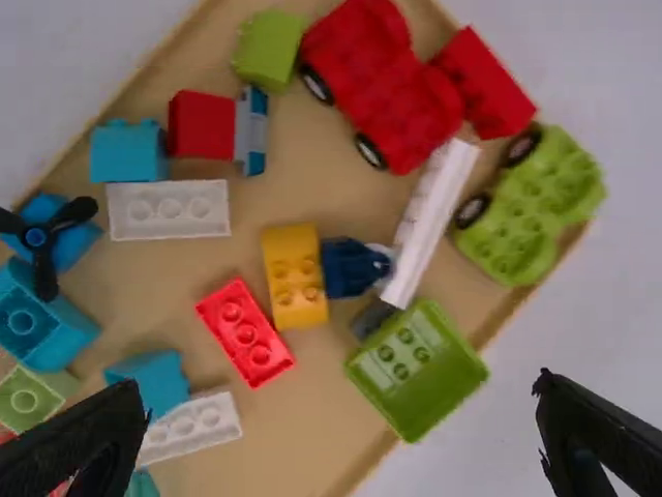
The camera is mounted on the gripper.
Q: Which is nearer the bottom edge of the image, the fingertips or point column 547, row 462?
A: Point column 547, row 462 is closer to the bottom edge than the fingertips.
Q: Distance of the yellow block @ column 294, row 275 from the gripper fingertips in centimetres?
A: My estimate: 14.7 centimeters.
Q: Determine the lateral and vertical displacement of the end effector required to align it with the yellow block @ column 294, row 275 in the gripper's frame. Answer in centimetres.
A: Go 2.7 centimeters to the left and 4.4 centimeters down.
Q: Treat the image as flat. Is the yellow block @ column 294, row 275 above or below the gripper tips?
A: In the image, the yellow block @ column 294, row 275 is above the gripper tips.
